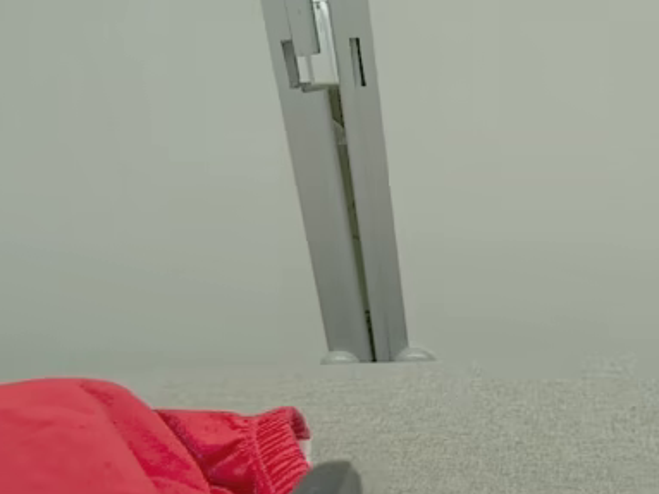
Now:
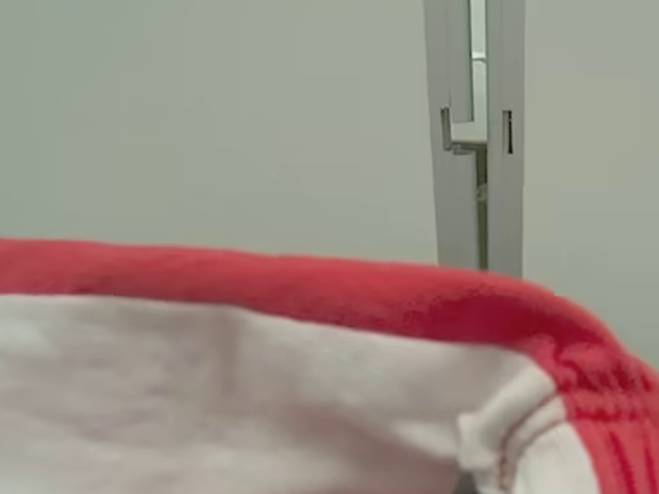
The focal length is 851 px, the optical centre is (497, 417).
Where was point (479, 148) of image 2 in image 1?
[331, 88]
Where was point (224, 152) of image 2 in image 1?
[53, 113]
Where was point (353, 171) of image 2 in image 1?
[197, 122]
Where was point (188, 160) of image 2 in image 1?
[14, 126]
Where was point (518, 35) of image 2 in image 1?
out of view
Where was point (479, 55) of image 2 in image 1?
out of view
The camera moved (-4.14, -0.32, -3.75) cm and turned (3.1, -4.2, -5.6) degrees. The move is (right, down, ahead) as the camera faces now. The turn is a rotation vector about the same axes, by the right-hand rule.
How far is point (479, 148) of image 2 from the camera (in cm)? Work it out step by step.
Match in image 1: (331, 88)
Lens distortion: small
Without the rotation = (331, 88) rotated by (-3.1, 4.2, 5.6) degrees = (427, 132)
Disparity in x = 427 - 479 = -52 px
Pixels from centre = 427 - 497 = -70 px
Depth = (focal length × move right - pixels from centre × move ahead) / disparity = (851 × (-4.14) - (-70) × (-3.75)) / (-52) = (-3523.14 - 262.5) / (-52) = -3785.64 / (-52) = 72.8 cm
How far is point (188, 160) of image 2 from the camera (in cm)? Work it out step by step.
Match in image 1: (14, 126)
Lens distortion: too large to triangulate
Depth by eye ≈ 76.3 cm
